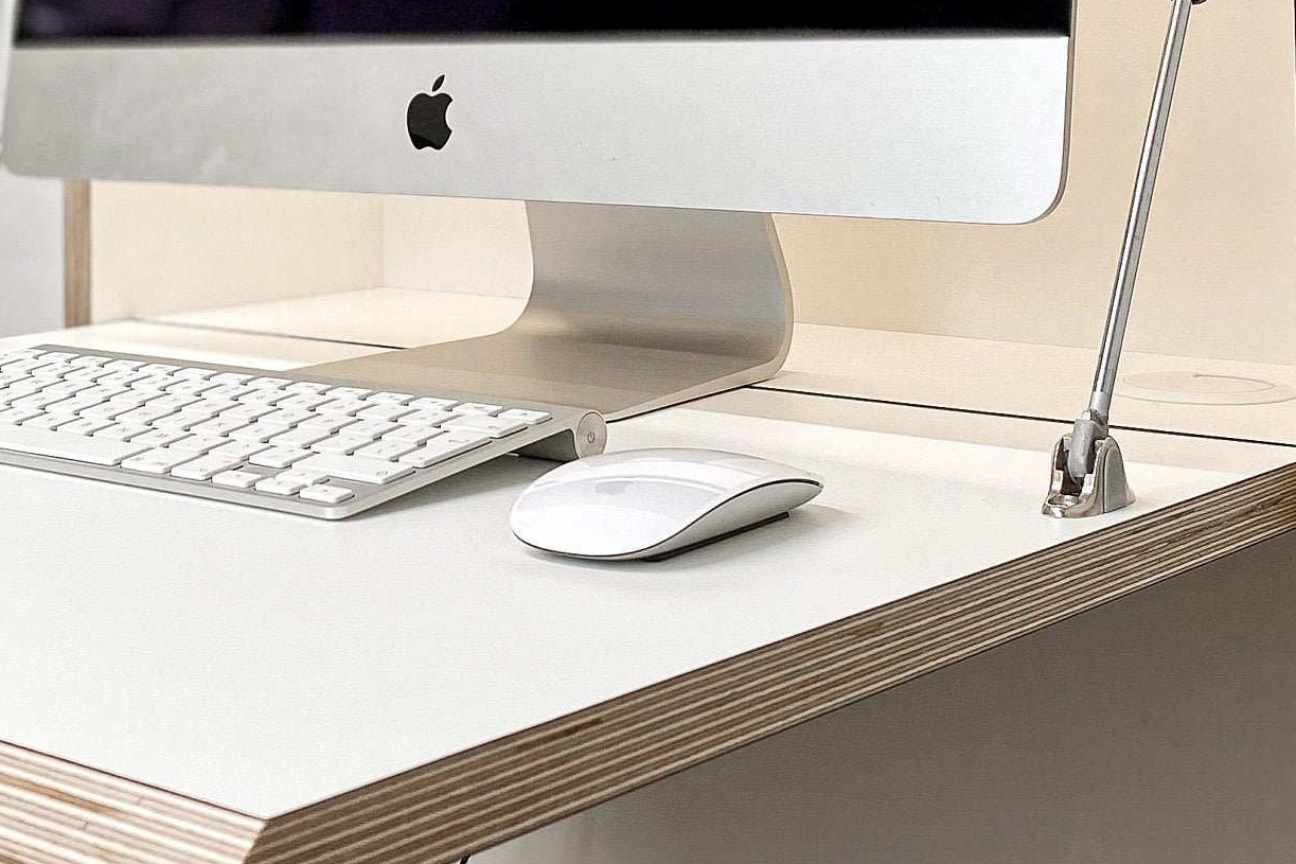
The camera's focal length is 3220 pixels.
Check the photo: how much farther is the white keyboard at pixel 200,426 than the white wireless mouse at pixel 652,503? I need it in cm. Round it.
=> Looks like 14 cm.
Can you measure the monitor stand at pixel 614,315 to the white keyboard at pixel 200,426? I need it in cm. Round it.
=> Around 22 cm.
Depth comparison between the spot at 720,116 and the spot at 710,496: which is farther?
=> Farther: the spot at 720,116
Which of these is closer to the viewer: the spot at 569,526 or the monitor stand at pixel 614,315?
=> Closer: the spot at 569,526
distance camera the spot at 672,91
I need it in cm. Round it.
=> The spot at 672,91 sits about 111 cm away.
